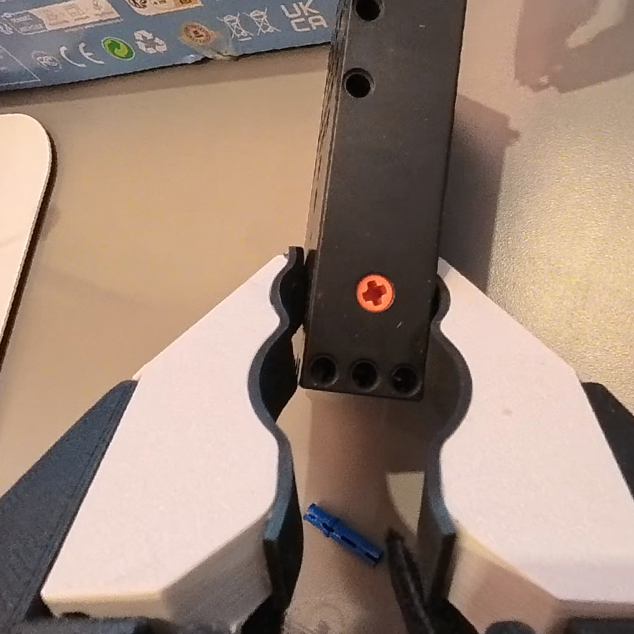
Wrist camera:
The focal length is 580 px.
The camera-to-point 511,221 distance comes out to 6.3 inches.
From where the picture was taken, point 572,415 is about 3.3 inches away.
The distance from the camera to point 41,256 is 9.3 inches.
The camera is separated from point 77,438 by 3.4 inches.
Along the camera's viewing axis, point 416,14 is 4.6 inches out.
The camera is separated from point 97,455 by 3.3 inches.
